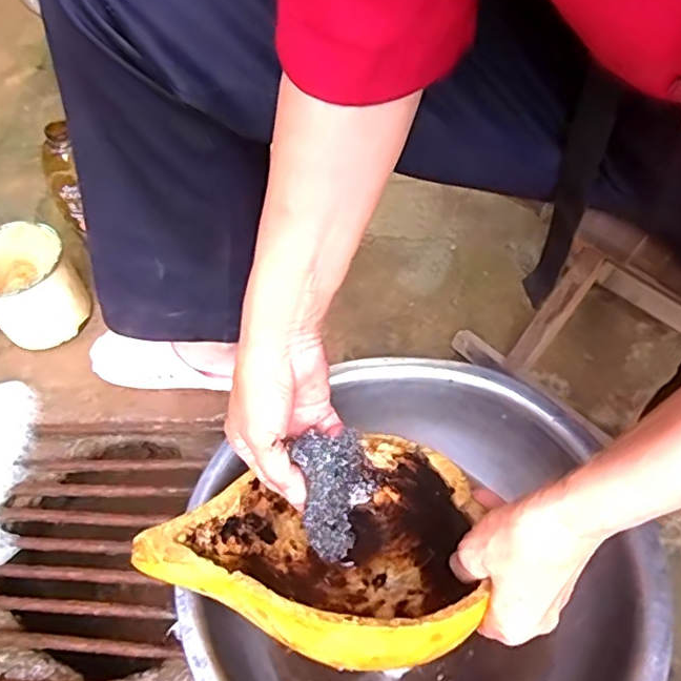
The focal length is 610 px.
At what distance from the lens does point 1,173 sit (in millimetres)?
919

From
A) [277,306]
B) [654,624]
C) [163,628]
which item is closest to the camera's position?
[277,306]

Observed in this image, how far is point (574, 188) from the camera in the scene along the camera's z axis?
39.5 centimetres

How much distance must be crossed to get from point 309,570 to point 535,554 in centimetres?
20.5

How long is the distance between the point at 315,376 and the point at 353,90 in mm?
186

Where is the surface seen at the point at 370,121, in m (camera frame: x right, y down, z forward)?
(0.016, -0.118, 0.334)

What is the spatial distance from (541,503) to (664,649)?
17.5 cm

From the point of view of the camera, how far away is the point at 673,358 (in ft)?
2.213

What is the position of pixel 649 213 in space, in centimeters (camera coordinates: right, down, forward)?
(18.8, -7.7, 38.3)

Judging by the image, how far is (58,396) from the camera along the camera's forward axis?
26.71 inches

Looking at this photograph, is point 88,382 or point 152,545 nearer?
point 152,545

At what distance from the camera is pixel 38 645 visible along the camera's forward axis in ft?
1.724

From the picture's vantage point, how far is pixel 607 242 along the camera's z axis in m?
0.455

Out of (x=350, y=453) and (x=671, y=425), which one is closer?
(x=671, y=425)

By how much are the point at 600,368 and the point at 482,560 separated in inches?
15.37

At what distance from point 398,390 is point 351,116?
0.295m

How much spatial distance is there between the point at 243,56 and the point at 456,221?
1.676ft

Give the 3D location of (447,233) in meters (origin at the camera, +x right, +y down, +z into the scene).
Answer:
(0.139, -0.139, 0.809)

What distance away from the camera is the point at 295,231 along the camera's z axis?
1.179 feet

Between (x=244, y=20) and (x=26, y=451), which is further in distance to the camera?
(x=26, y=451)

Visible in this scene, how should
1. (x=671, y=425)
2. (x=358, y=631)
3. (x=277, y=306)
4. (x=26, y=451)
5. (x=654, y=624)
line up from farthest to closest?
(x=26, y=451) > (x=654, y=624) > (x=277, y=306) > (x=358, y=631) > (x=671, y=425)

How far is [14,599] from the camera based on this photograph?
54.5 centimetres

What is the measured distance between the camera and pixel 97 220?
49.0 centimetres
